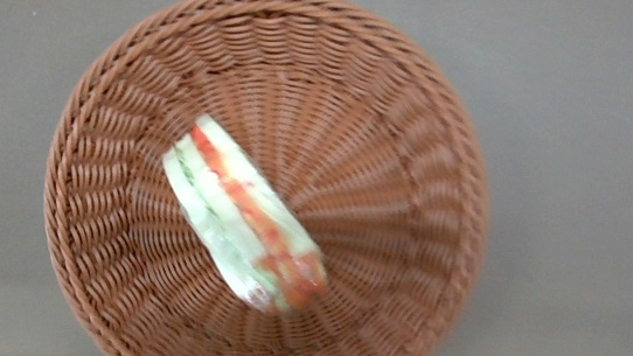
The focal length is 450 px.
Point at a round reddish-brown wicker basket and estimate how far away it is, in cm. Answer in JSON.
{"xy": [353, 125], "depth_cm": 33.1}
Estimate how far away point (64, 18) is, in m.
0.33
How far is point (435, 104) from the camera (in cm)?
28.9
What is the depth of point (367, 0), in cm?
32.2
